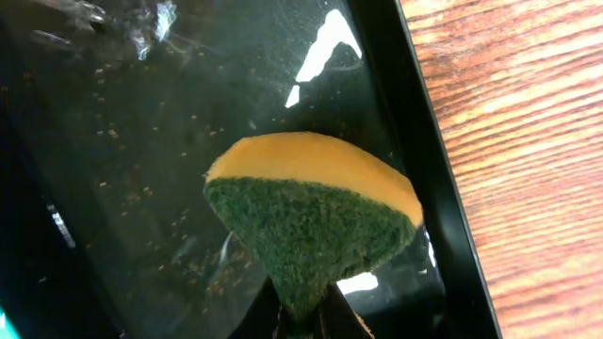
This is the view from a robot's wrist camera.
From the camera, how far is the surface at (79,121), in cm? 14.5 cm
From the camera, how far is the surface at (441,318), in cm? 14.9 cm
From the camera, how far is the surface at (261,40), in cm? 13.0 cm
From the camera, how far is the surface at (580,201), in cm? 13.5 cm
From the camera, how far is the black tray near (112,141), in cm? 14.6 cm
